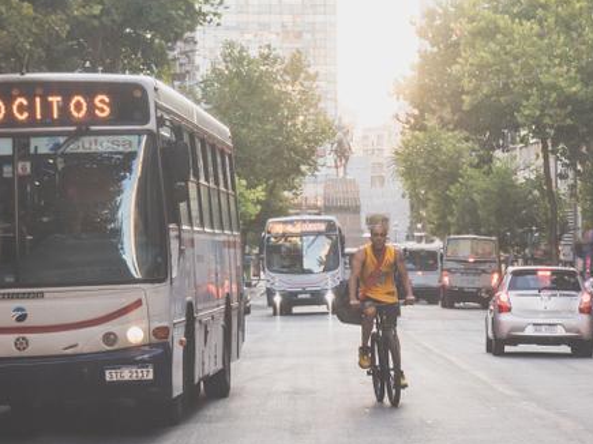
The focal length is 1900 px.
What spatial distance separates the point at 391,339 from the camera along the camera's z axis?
19353mm

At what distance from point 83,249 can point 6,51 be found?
12.5m

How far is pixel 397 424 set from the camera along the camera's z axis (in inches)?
656

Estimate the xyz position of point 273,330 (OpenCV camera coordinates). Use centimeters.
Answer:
(-58, 273, 4789)

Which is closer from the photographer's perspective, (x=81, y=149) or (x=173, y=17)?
(x=81, y=149)

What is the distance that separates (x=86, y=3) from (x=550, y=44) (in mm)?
39136

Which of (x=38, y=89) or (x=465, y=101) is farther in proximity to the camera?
(x=465, y=101)

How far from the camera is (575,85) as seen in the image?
65.7m

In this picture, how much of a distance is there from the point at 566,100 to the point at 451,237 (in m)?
12.2

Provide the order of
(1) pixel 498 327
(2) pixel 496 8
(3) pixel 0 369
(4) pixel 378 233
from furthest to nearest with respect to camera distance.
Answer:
(2) pixel 496 8 → (1) pixel 498 327 → (4) pixel 378 233 → (3) pixel 0 369

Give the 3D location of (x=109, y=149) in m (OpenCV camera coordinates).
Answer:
(-1.59, -0.62, 16.51)

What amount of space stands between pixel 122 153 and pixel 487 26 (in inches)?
2196

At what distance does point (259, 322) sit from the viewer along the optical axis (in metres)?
56.6

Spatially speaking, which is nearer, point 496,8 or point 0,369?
point 0,369

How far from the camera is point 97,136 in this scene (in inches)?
650

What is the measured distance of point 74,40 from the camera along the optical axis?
36389 millimetres

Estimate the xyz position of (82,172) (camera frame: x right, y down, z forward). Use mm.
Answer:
(-1813, -422, 16418)

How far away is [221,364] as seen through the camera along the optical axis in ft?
69.9

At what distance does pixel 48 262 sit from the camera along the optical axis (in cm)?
1622

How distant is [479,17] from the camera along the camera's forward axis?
233 ft

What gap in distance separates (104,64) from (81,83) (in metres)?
21.4

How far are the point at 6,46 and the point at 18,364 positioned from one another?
10.7 metres

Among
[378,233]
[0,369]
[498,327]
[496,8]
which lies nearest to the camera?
[0,369]
